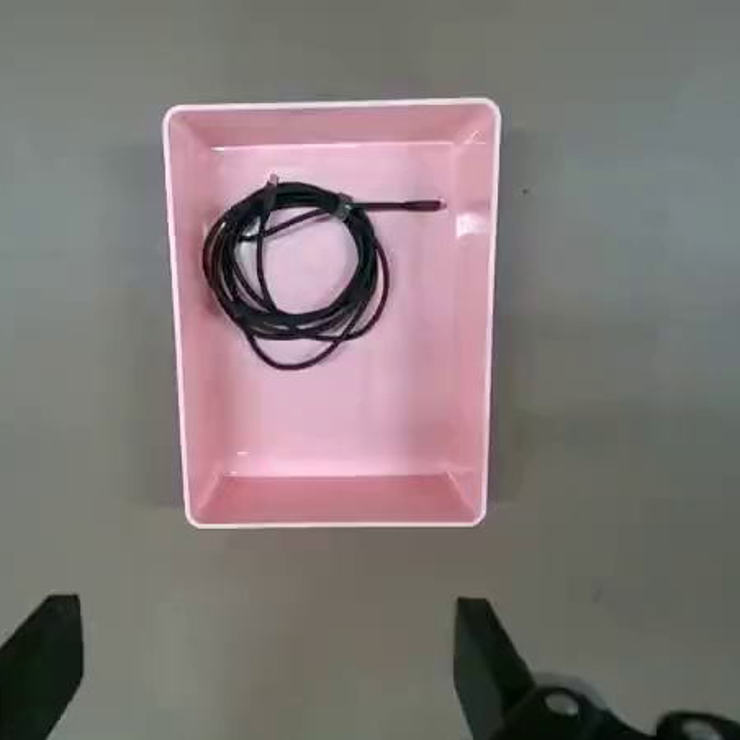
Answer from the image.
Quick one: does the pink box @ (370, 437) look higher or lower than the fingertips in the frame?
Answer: higher
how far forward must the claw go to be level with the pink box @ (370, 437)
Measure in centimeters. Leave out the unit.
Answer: 44.3
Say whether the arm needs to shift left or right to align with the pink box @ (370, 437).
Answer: right
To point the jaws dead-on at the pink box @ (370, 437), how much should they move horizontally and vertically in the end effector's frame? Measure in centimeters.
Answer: right 6.2 / down 3.9
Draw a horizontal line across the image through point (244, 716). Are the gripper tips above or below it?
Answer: above
